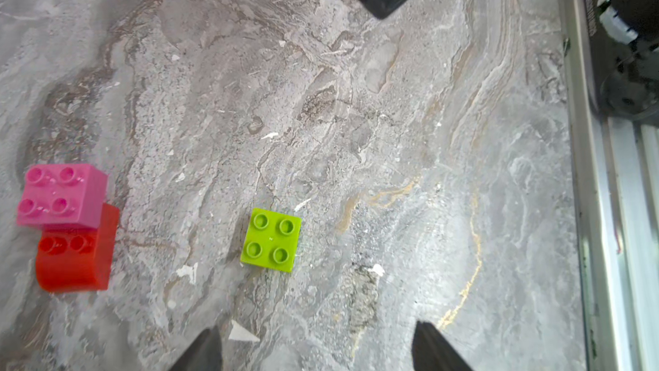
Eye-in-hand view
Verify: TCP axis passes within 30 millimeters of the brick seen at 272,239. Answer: no
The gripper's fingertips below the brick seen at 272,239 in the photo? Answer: yes
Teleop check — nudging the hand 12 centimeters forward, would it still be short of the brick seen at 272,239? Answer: no
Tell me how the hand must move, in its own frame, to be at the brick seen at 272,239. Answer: left: 29 millimeters, down: 38 millimeters, forward: 90 millimeters
